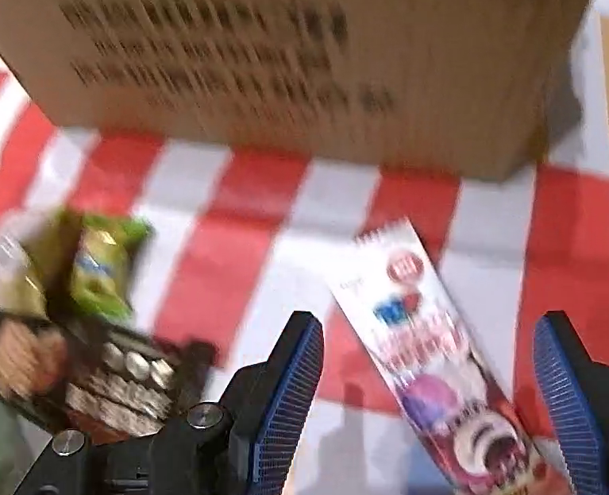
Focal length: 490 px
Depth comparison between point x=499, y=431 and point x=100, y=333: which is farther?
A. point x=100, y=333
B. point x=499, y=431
A

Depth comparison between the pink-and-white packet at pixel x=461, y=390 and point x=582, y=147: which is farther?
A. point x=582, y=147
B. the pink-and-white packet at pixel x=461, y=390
A

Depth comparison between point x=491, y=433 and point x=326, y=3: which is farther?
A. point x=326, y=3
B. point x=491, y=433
B

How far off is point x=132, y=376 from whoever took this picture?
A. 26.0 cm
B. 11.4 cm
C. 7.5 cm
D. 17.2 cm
D

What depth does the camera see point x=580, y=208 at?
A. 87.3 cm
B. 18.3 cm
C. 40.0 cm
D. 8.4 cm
B

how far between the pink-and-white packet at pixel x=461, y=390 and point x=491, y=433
1.9 cm

